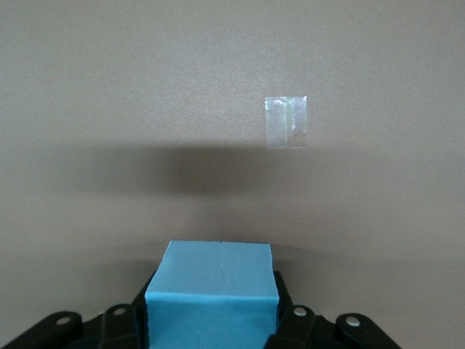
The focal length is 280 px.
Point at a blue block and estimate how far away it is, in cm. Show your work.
Pixel: (212, 298)
Opposite edges: (145, 294), (277, 294)
Apparent size = 277 − 145 = 132 px
Real size ≈ 5.8 cm
Distance = focal length × real size / apparent size = 280 × 5.8 / 132 = 12.3 cm
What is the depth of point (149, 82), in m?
0.160
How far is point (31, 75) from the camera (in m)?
0.158
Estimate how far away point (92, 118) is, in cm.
16.3
